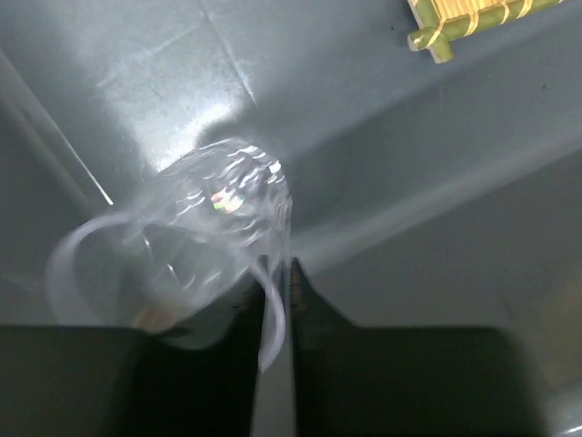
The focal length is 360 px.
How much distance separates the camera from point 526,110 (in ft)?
0.688

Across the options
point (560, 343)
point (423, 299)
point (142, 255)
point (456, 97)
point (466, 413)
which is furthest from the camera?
point (142, 255)

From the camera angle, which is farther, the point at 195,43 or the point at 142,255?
the point at 142,255

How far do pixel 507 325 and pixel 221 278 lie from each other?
6.45 inches

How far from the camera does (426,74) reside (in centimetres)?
20.1

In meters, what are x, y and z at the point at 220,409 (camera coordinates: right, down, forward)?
(-0.013, 0.034, 0.064)

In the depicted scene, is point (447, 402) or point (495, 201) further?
point (495, 201)

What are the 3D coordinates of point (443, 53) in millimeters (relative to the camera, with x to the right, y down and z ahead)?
(72, -80, 169)

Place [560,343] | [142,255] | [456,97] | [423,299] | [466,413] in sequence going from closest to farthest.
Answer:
[466,413], [560,343], [423,299], [456,97], [142,255]

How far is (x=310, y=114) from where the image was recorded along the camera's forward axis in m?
0.208

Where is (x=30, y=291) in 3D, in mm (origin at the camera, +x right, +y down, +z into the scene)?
(-124, 33, 168)

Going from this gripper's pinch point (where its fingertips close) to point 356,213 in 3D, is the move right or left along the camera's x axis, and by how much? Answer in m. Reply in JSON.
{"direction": "right", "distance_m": 0.048}

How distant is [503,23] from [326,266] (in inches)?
6.51

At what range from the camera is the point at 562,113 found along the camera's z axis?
211mm

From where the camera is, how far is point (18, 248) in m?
0.172

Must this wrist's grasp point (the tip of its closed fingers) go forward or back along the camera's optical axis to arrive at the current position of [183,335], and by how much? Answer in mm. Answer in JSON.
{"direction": "back", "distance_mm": 78}

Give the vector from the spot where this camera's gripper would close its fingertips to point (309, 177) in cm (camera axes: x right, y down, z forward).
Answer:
(1.8, -4.4, 7.2)

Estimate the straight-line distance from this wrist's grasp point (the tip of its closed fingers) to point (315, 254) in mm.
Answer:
93

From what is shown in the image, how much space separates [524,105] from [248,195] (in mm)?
172

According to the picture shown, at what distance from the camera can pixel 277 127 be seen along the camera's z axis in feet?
0.690

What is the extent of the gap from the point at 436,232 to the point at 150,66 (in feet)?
0.620

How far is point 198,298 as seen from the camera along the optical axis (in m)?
0.240

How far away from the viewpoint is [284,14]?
0.617ft

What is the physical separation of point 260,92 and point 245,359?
6.16 inches

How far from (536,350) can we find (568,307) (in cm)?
2.3

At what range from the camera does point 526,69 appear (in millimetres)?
201

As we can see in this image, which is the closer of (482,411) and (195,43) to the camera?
(482,411)
